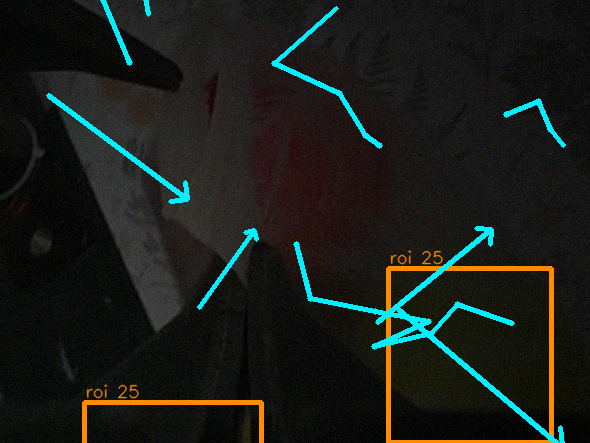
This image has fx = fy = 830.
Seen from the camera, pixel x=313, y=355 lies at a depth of 3.7 in.
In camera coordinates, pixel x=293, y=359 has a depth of 3.7 in.
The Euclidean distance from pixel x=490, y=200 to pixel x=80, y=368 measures 11.0 in.
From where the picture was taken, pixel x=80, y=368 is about 21.0 in away.
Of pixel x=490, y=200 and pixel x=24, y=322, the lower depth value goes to pixel x=490, y=200.
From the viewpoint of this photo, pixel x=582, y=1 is 17.9 in away.
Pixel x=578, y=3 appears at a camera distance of 18.0 in.
